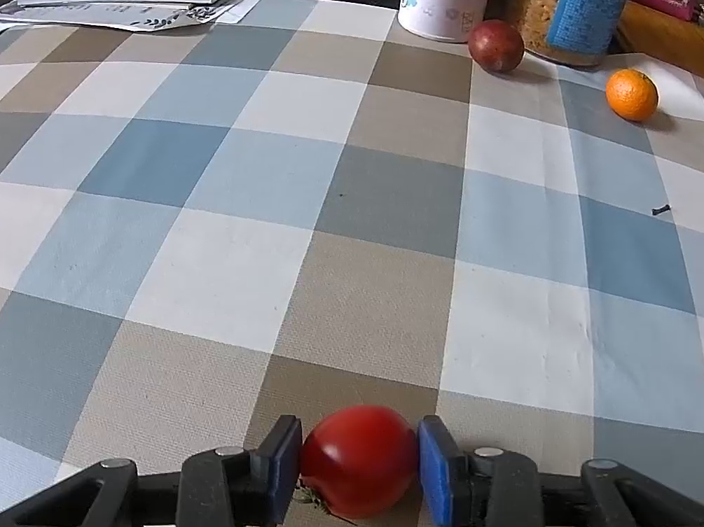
To move the small orange at pixel (x=633, y=98) away from the middle of the image, do I slide it right or left?
[A] right [B] left
=> A
Suppose the camera were aimed squarely at the small orange at pixel (x=633, y=98). Which way, right or left, should it pan to center the glossy red tomato at pixel (x=361, y=451)?
[A] right [B] left
=> B
If a ripple spread out evenly in all directions from the camera, which object would it pass first, the small orange at pixel (x=633, y=98) or the glossy red tomato at pixel (x=361, y=451)?
[A] the small orange [B] the glossy red tomato
=> B
